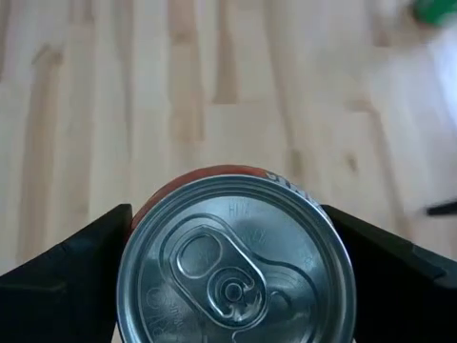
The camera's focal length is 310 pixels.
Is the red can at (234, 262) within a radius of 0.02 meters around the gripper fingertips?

No

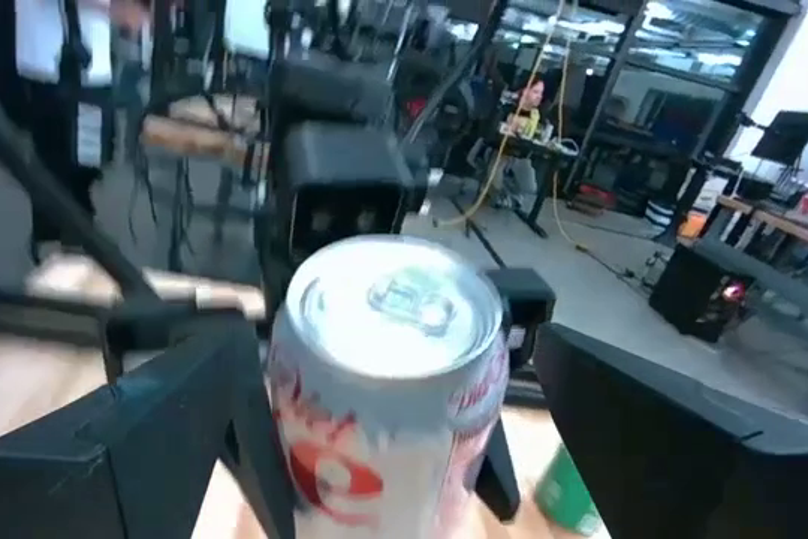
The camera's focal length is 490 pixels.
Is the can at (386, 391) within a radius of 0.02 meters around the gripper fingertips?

Yes

